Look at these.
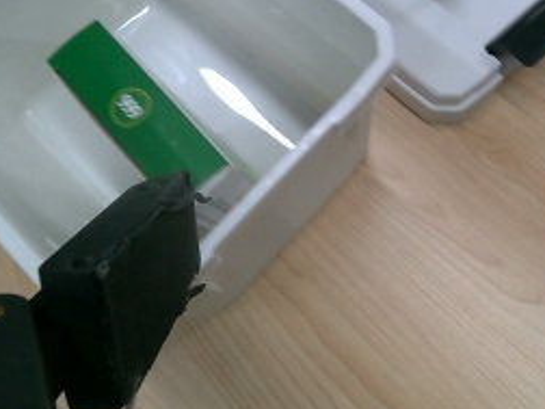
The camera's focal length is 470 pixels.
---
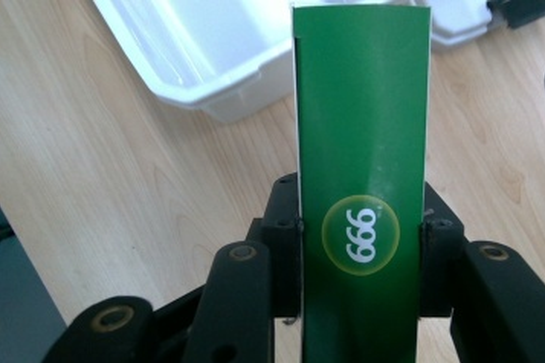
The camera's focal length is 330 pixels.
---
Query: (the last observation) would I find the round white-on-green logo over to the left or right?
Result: right
